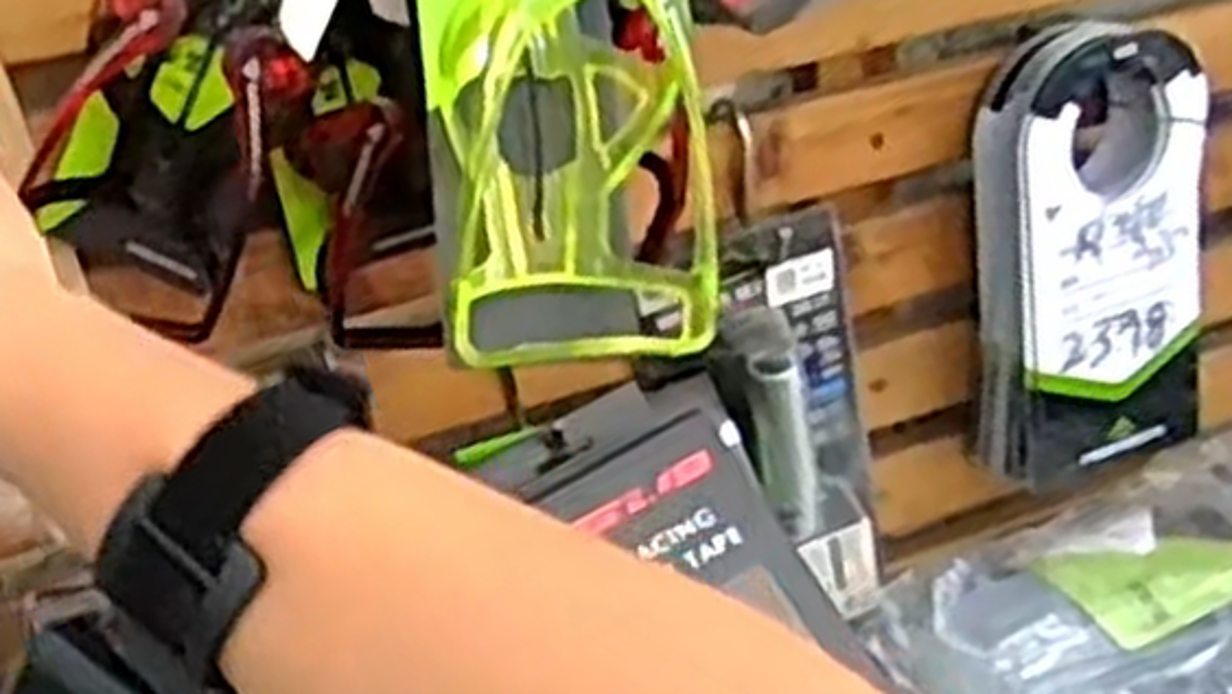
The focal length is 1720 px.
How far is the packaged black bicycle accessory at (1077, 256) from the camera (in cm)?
78.7
